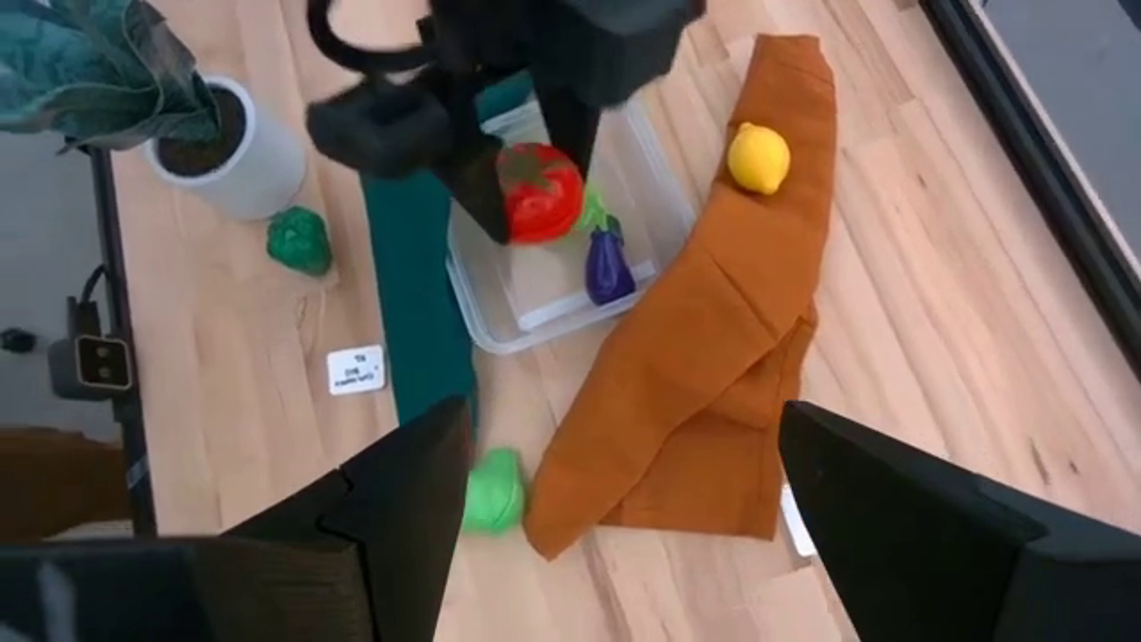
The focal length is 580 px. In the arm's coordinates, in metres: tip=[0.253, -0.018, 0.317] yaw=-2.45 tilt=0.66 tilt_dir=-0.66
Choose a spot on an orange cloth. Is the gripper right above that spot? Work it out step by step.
Orange cloth: pixel (714, 339)
Spot straight below the gripper: (652, 474)
Offset right in the image ≈ 0.043 m
Offset up in the image ≈ 0.085 m
Image right, in the arm's axes = (cos(yaw), sin(yaw)) = (cos(-2.45), sin(-2.45)) = (-0.770, -0.638)
Image up, in the arm's axes = (-sin(yaw), cos(yaw)) = (0.638, -0.770)
Move = offset right × image right + offset up × image up = 0.043 × (-0.770, -0.638) + 0.085 × (0.638, -0.770) = (0.021, -0.093) m
Goal = tip + move = (0.253, -0.018) + (0.021, -0.093) = (0.274, -0.111) m
Length of the move = √(0.021² + (-0.093)²) = 0.095 m
Lined up (within 0.02 m)? 0.095 ≥ 0.02, so no
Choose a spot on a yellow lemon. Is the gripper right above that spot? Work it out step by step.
Yellow lemon: pixel (758, 156)
Spot straight below the gripper: (652, 474)
Offset right in the image ≈ 0.086 m
Offset up in the image ≈ 0.226 m
Image right, in the arm's axes = (cos(yaw), sin(yaw)) = (cos(-2.45), sin(-2.45)) = (-0.770, -0.638)
Image up, in the arm's axes = (-sin(yaw), cos(yaw)) = (0.638, -0.770)
Move = offset right × image right + offset up × image up = 0.086 × (-0.770, -0.638) + 0.226 × (0.638, -0.770) = (0.078, -0.229) m
Goal = tip + move = (0.253, -0.018) + (0.078, -0.229) = (0.331, -0.247) m
Length of the move = √(0.078² + (-0.229)²) = 0.242 m
Lined up (within 0.02 m)? 0.242 ≥ 0.02, so no
